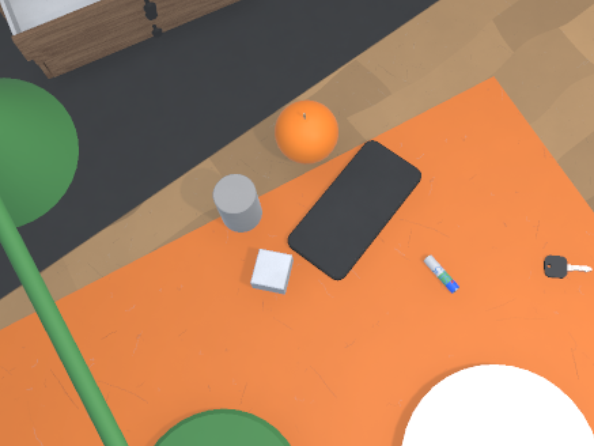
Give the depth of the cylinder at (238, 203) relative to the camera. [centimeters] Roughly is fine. ~76 centimeters
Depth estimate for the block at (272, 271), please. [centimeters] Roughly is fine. ~77 centimeters
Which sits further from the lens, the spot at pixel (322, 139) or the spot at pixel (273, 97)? The spot at pixel (273, 97)
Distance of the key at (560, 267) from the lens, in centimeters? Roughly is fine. ~77 centimeters
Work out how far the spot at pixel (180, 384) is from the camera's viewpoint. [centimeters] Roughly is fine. ~76 centimeters
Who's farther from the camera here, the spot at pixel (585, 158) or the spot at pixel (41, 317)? The spot at pixel (585, 158)
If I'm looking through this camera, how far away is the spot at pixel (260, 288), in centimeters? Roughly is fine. ~79 centimeters
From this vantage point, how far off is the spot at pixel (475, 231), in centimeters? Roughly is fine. ~79 centimeters
